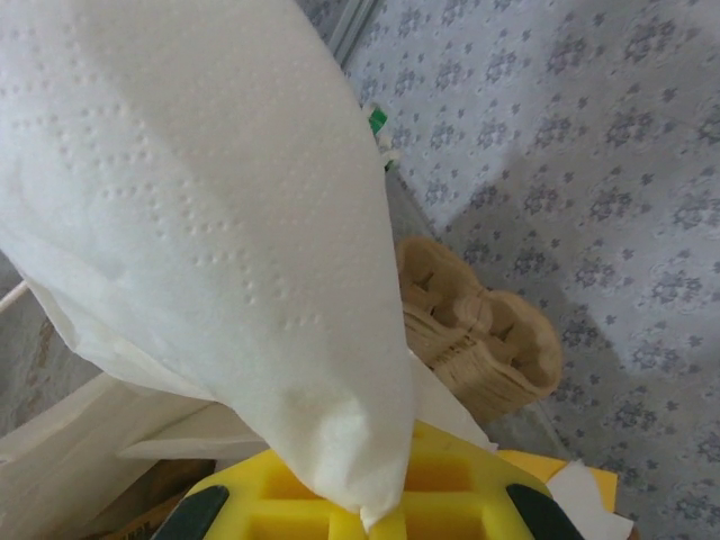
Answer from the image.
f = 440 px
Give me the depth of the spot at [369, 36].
74.4 centimeters.

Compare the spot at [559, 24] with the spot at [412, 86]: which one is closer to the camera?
The spot at [559, 24].

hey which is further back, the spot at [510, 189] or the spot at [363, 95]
The spot at [363, 95].

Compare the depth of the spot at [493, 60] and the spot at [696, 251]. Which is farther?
The spot at [493, 60].

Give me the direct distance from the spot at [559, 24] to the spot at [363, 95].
35.3 centimeters.

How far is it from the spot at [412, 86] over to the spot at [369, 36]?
13.3 centimeters.

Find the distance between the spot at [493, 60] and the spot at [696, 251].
34.2 centimeters.

